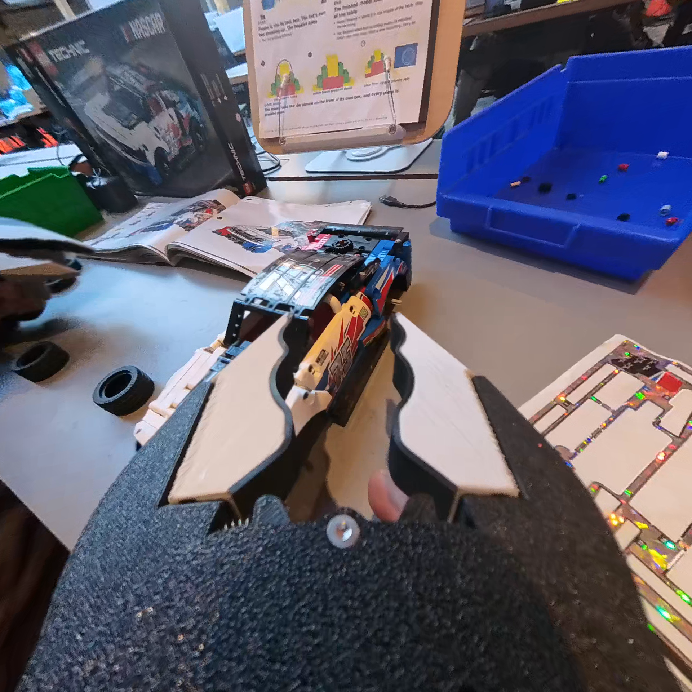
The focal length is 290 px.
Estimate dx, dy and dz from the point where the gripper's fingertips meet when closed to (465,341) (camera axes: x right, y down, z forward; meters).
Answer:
(0.103, 0.010, 0.097)

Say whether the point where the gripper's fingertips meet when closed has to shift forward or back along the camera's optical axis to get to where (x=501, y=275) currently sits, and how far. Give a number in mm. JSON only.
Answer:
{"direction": "forward", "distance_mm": 141}

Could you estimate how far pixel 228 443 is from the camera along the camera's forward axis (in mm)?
72

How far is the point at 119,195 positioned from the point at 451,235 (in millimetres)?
704

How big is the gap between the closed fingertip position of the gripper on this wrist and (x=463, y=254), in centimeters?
23.5

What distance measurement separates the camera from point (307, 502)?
7.53 inches

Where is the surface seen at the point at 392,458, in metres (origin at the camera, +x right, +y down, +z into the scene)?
(0.012, 0.030, 0.078)

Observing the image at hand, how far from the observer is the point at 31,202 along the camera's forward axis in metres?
0.540

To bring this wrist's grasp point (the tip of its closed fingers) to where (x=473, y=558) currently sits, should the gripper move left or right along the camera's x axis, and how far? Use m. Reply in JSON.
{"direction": "right", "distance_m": 0.022}

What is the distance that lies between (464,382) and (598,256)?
0.256 m

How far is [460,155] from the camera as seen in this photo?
31.7 centimetres

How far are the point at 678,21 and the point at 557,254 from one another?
1748mm

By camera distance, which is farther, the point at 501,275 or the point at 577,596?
the point at 501,275

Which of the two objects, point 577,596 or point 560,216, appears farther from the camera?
point 560,216

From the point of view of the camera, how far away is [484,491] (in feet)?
0.205

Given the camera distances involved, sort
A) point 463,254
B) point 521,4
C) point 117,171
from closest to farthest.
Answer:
1. point 463,254
2. point 117,171
3. point 521,4

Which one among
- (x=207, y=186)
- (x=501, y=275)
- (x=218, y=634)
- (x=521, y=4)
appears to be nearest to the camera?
(x=218, y=634)

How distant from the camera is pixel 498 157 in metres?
0.362

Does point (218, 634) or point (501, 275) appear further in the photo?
point (501, 275)

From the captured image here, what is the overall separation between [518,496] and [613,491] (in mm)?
160

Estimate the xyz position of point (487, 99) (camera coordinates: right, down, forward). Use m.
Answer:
(0.970, -1.695, 1.995)

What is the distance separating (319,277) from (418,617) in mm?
210

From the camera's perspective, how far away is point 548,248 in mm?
278

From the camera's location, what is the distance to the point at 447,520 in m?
0.067

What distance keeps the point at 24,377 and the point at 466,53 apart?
195.6 cm

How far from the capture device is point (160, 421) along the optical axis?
198 millimetres

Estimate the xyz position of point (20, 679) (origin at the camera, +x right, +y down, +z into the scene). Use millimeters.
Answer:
(-233, 238, 207)
